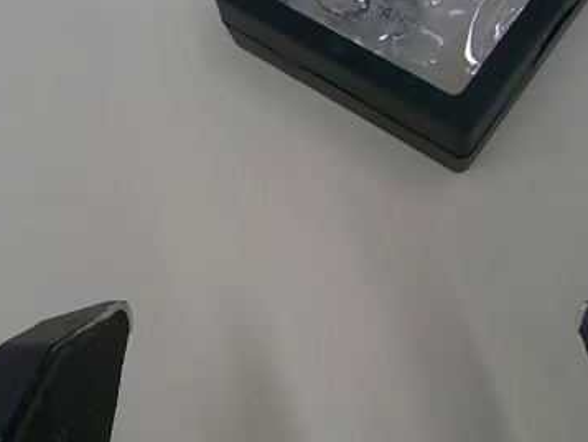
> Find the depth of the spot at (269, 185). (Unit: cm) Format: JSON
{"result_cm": 15.6}
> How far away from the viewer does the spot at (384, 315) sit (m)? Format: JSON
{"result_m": 0.140}
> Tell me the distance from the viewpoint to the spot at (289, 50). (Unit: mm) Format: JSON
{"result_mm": 147}
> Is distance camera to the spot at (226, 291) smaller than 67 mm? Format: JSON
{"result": false}
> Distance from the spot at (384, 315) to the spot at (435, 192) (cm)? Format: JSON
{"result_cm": 3.1}
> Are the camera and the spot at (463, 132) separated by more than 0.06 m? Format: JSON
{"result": true}
